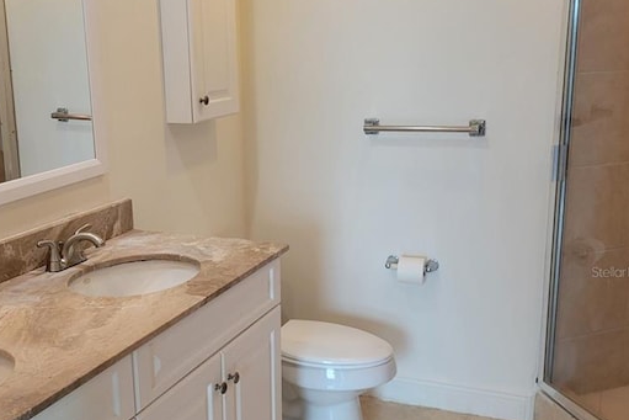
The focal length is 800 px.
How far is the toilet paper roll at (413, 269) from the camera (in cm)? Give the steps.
Endpoints: (395, 273), (427, 273)
Actual size: about 12.2 cm
Size in pixels = 427 - 395 = 32 px
Distance from the camera = focal length * actual size / size in pixels = 800 * 12.2 / 32 = 305.0 cm
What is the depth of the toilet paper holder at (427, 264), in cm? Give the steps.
Endpoints: (385, 260), (439, 267)
Actual size: about 21.2 cm
Size in pixels = sqrt((439 - 385)^2 + (267 - 260)^2) = 54 px
Distance from the camera = focal length * actual size / size in pixels = 800 * 21.2 / 54 = 314.1 cm
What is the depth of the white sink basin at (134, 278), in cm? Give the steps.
Endpoints: (68, 285), (200, 270)
Actual size: about 37.8 cm
Size in pixels = sqrt((200 - 68)^2 + (285 - 270)^2) = 133 px
Distance from the camera = focal length * actual size / size in pixels = 800 * 37.8 / 133 = 227.4 cm
